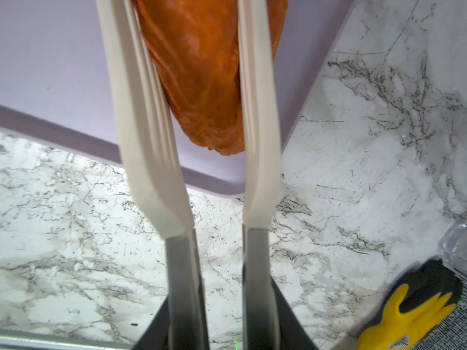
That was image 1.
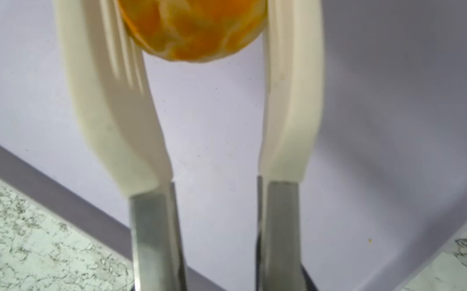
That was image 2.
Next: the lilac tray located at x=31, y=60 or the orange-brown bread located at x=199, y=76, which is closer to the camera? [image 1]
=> orange-brown bread
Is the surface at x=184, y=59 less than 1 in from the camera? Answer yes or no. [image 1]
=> No.
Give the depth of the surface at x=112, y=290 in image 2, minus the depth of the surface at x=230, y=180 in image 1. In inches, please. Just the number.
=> 2.0
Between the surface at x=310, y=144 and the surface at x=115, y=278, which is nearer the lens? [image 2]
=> surface at x=310, y=144
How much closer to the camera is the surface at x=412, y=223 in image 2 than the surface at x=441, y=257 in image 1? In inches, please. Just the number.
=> 3.8
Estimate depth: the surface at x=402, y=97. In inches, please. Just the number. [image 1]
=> 6.8
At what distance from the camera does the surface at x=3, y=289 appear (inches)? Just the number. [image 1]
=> 6.3
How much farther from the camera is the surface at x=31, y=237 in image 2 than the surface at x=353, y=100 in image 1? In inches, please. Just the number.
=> 1.4
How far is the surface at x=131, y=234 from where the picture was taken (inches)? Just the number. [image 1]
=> 6.5
